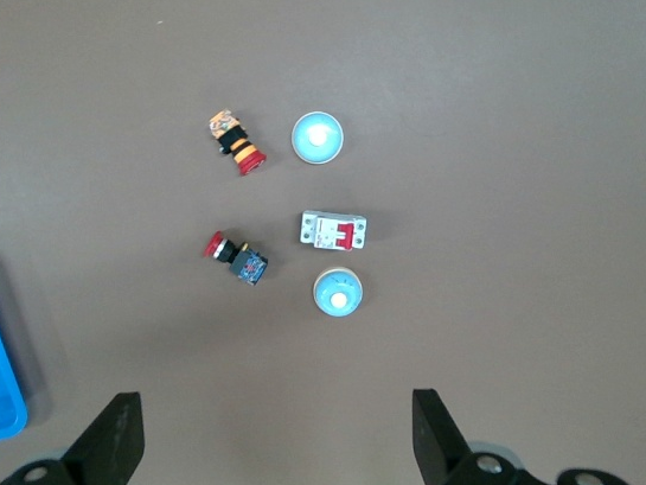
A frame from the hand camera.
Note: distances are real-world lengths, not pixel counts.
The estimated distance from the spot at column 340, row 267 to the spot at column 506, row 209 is 228 mm.
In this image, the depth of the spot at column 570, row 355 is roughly 643 mm.
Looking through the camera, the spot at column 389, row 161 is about 586 mm away.
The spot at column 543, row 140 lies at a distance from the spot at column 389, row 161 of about 197 mm.
